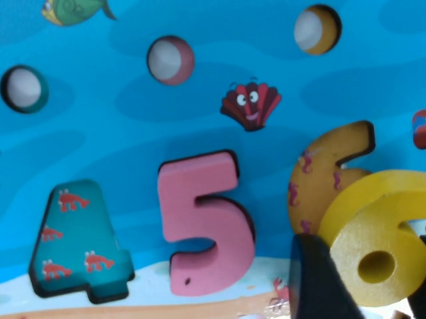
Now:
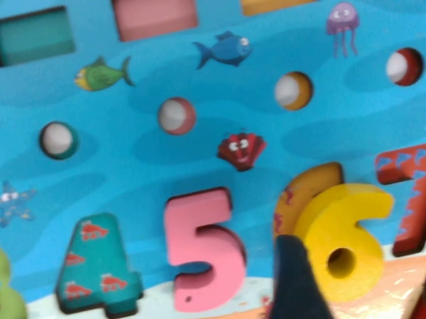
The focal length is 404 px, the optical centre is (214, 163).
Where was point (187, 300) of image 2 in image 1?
[186, 282]
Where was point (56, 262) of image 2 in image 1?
[28, 237]
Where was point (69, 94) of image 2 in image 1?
[36, 31]
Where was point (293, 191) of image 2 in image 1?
[312, 156]
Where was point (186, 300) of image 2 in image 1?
[185, 283]
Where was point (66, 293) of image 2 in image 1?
[42, 273]
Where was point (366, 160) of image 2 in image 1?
[402, 118]
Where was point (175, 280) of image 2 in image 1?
[171, 259]
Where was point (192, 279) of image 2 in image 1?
[190, 258]
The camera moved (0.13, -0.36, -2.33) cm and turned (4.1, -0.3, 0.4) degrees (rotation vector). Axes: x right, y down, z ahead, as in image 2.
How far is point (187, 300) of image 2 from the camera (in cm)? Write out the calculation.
In image 1: (186, 282)
Lens distortion: small
With the camera's turn undone = (186, 282) rotated by (-4.1, 0.3, -0.4) degrees = (188, 314)
Shift in y = 314 − 300 = 14 px
Pixels from centre = 314 − 163 = 151 px
Depth = (focal length × move down − pixels from centre × move ahead) / shift = (404 × (-0.36) − 151 × (-2.33)) / 14 = (-145.44 − (-351.83)) / 14 = 206.39 / 14 = 14.7 cm
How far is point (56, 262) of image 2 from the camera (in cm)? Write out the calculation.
In image 1: (28, 237)
Lens distortion: small
With the camera's turn undone = (28, 237) rotated by (-4.1, 0.3, -0.4) degrees = (28, 268)
Shift in x = 28 − 56 = -28 px
Pixels from centre = 28 − 214 = -186 px
Depth = (focal length × move right − pixels from centre × move ahead) / shift = (404 × 0.13 − (-186) × (-2.33)) / (-28) = (52.52 − 433.38) / (-28) = -380.86 / (-28) = 13.6 cm
